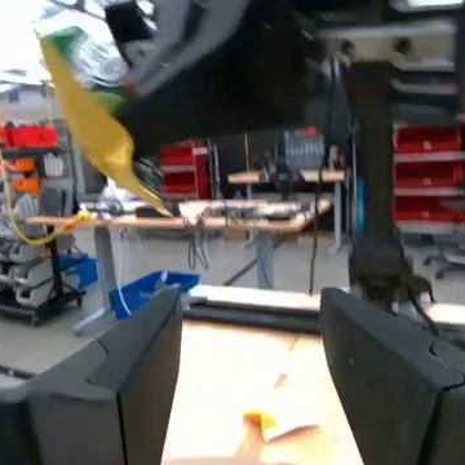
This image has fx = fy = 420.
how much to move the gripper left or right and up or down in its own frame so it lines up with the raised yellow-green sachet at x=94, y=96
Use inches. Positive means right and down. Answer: -1.9, -2.0
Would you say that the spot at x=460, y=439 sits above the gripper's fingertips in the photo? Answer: no
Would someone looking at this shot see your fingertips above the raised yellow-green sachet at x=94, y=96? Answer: no
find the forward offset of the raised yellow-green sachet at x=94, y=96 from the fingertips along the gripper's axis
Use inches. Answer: 1.7
